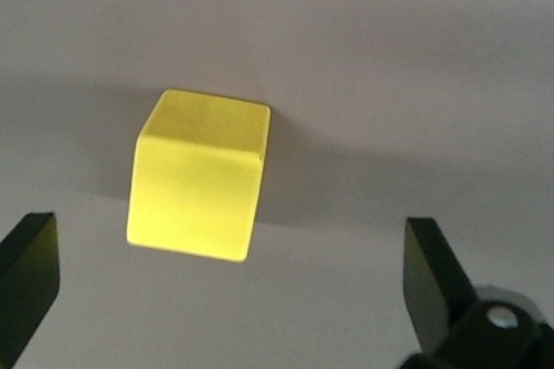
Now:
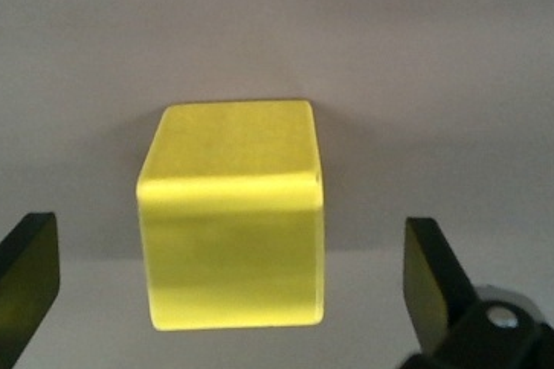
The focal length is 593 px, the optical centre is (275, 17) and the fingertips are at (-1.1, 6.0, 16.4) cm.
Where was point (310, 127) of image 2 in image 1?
[265, 124]
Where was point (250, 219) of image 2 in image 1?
[210, 176]
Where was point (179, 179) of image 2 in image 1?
[168, 139]
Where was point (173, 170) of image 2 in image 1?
[165, 132]
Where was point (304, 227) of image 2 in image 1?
[245, 190]
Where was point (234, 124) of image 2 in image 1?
[212, 111]
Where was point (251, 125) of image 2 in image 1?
[223, 114]
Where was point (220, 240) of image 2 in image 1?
[187, 186]
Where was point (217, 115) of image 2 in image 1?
[201, 102]
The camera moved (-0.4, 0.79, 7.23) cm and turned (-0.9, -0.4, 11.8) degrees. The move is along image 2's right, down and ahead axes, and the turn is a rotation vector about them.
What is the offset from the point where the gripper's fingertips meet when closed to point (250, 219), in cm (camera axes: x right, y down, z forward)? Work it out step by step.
Match in image 1: (210, 176)
Lens distortion: small
Corrected for the turn = (210, 176) rotated by (0.9, 0.4, -11.8) degrees = (247, 175)
Shift in y = 175 - 219 = -44 px
Pixels from centre = 175 - 17 = 158 px
Depth = (focal length * move down - pixels from centre * move ahead) / shift = (593 * 0.79 - 158 * 7.23) / (-44) = (468.47 - 1142.34) / (-44) = -673.87 / (-44) = 15.3 cm
Right of the camera = (x - centre x) * depth / focal length = (250 - 275) * 15.3 / 593 = -0.6 cm
Down from the camera = (y - centre y) * depth / focal length = (219 - 17) * 15.3 / 593 = 5.2 cm
From the fingertips = (right, down, depth) - fingertips = (-0.6, 5.2, 15.3) - (-1.1, 6.0, 16.4) = (0.5, -0.8, -1.1) cm
Between the fingers? yes
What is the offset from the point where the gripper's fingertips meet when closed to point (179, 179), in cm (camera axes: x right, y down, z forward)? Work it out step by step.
Match in image 1: (168, 139)
Lens distortion: small
Corrected for the turn = (168, 139) rotated by (0.9, 0.4, -11.8) degrees = (199, 148)
Shift in y = 148 - 179 = -31 px
Pixels from centre = 148 - 17 = 131 px
Depth = (focal length * move down - pixels from centre * move ahead) / shift = (593 * 0.79 - 131 * 7.23) / (-31) = (468.47 - 947.13) / (-31) = -478.66 / (-31) = 15.4 cm
Right of the camera = (x - centre x) * depth / focal length = (179 - 275) * 15.4 / 593 = -2.5 cm
Down from the camera = (y - centre y) * depth / focal length = (179 - 17) * 15.4 / 593 = 4.2 cm
From the fingertips = (right, down, depth) - fingertips = (-2.5, 4.2, 15.4) - (-1.1, 6.0, 16.4) = (-1.4, -1.8, -1.0) cm
Between the fingers? no
